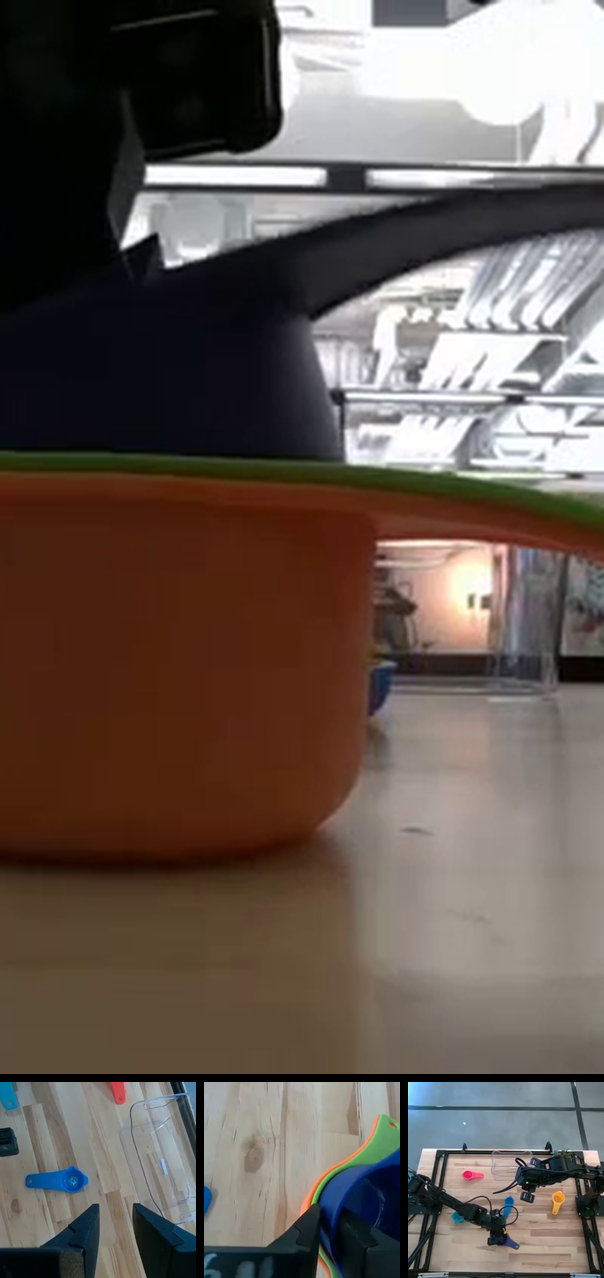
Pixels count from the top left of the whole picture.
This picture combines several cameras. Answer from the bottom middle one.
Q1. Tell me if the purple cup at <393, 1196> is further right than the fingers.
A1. yes

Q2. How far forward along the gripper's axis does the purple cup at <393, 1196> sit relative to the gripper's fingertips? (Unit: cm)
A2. 1.9

